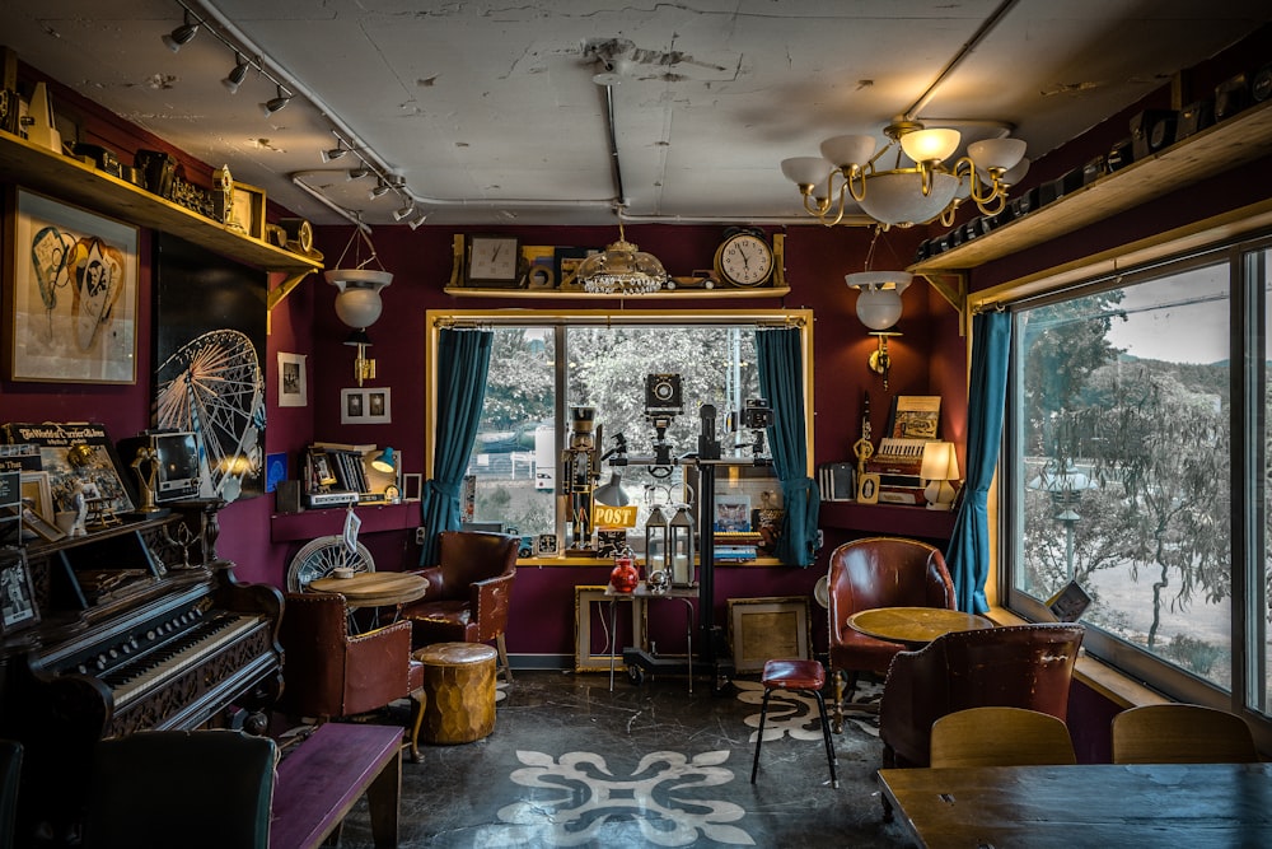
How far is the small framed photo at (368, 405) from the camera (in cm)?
610.5
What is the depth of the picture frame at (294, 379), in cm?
576.2
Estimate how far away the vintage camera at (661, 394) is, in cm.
590.2
